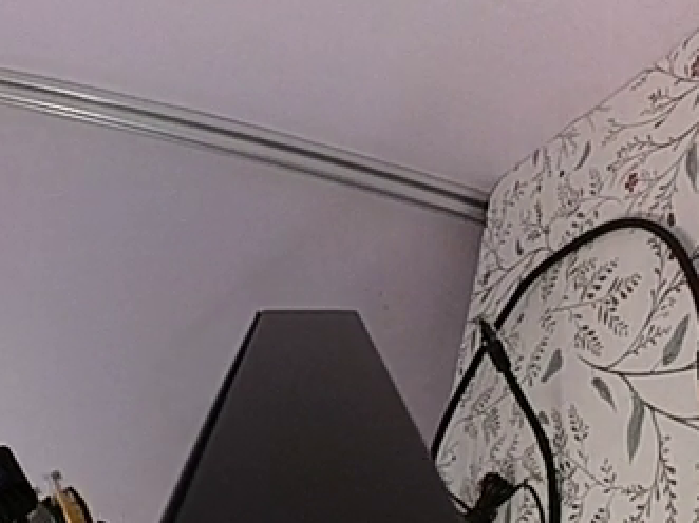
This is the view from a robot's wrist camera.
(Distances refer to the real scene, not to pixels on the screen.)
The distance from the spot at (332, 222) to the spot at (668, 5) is 45.6 centimeters.
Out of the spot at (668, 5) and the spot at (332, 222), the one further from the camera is the spot at (332, 222).
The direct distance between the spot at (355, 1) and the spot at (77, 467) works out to 52.6 centimeters.
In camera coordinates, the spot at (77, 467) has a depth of 68.6 centimeters.
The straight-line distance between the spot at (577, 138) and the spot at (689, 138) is 17.2 centimeters.
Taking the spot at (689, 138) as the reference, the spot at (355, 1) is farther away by 9.5 centimeters.
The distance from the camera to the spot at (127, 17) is 57.4 centimeters.
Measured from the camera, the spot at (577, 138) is 56.7 centimeters away.
